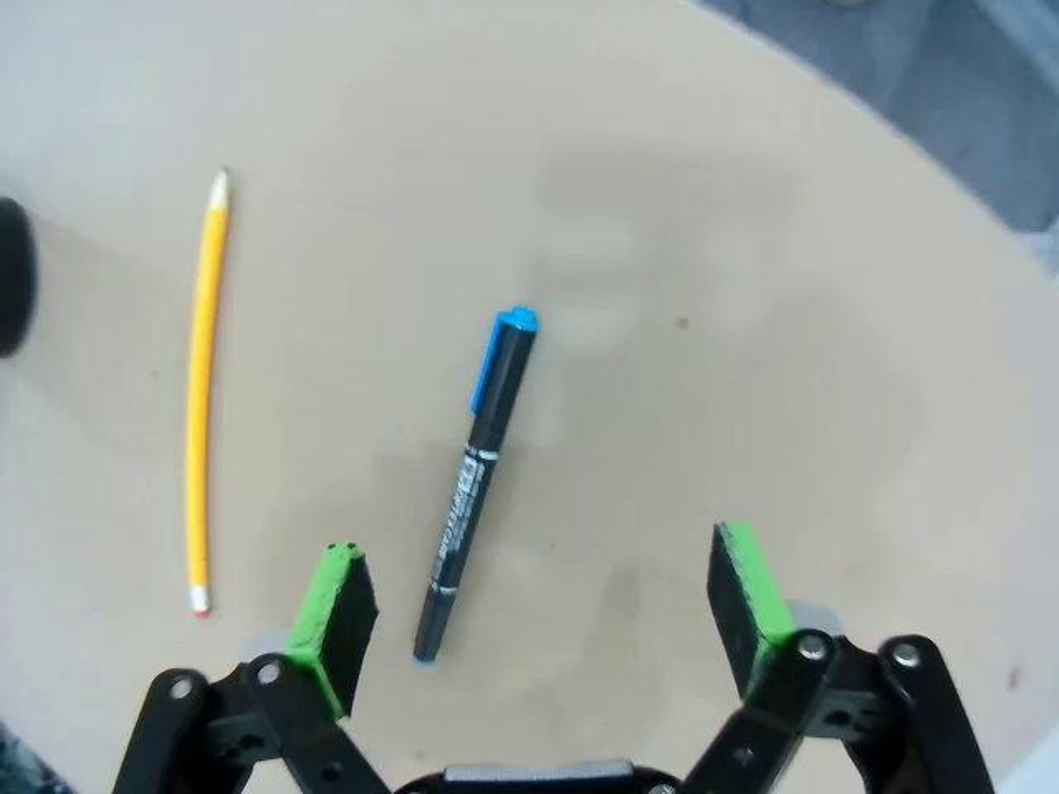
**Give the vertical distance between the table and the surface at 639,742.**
0.0 centimeters

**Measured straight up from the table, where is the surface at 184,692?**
12.3 centimeters

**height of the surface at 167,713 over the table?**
12.8 centimeters

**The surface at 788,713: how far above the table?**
11.6 centimeters

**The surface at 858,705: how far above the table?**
11.0 centimeters

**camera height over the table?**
18.5 centimeters

